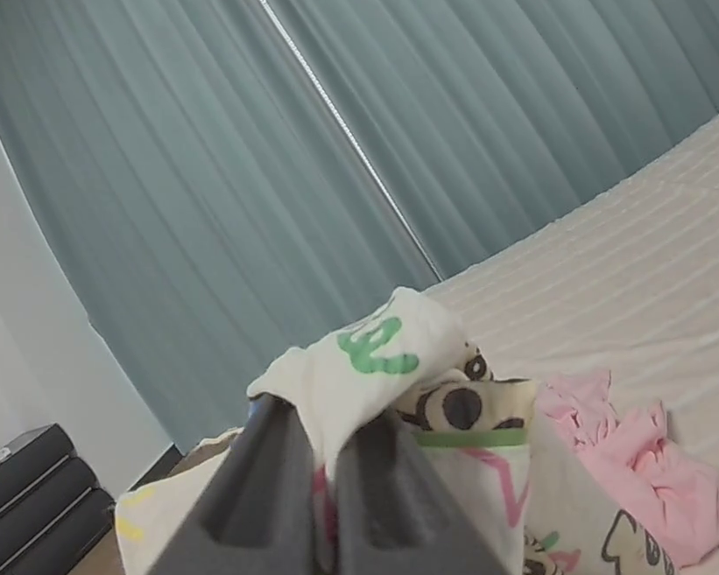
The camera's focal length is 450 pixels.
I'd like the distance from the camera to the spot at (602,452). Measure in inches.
Roughly 16.8 in.
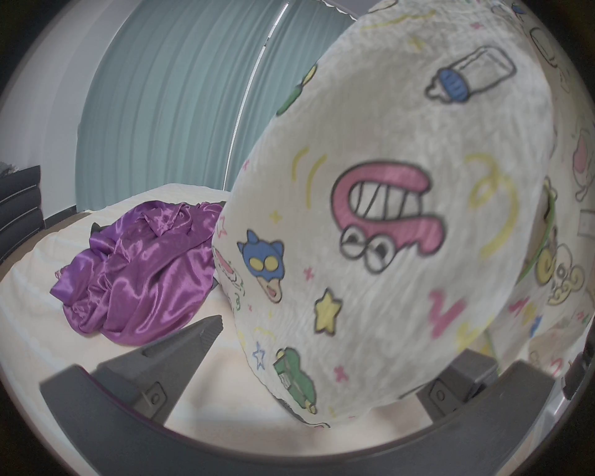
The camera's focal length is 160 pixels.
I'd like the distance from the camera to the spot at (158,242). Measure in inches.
Roughly 6.5 in.
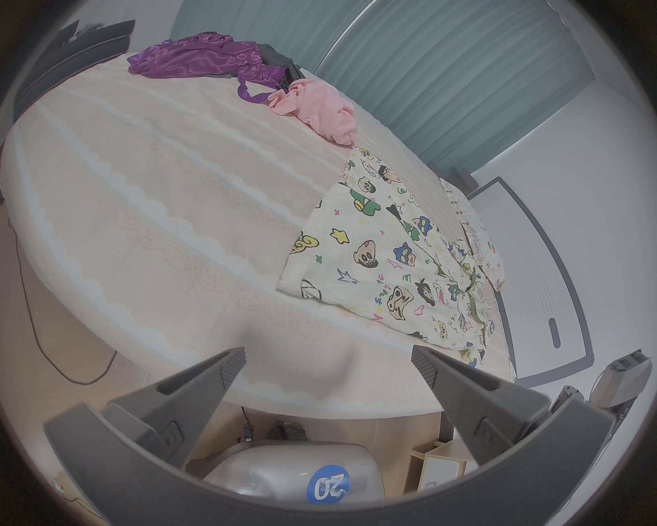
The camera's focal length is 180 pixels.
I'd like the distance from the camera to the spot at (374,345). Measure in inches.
Roughly 6.6 in.
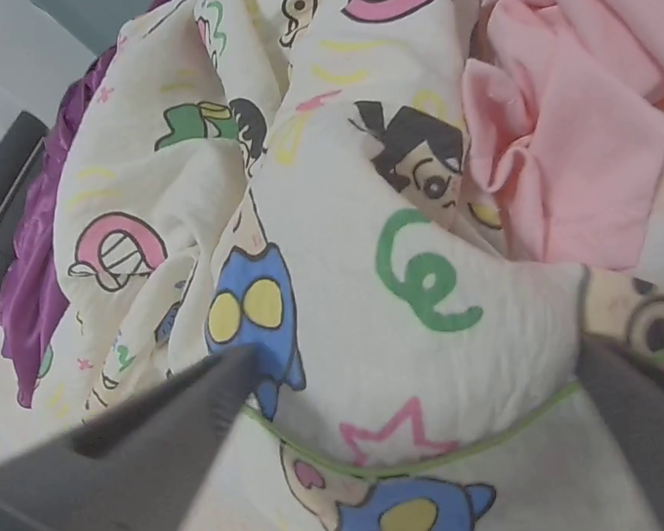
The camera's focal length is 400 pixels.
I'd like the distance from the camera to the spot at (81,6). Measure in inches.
Roughly 59.2 in.
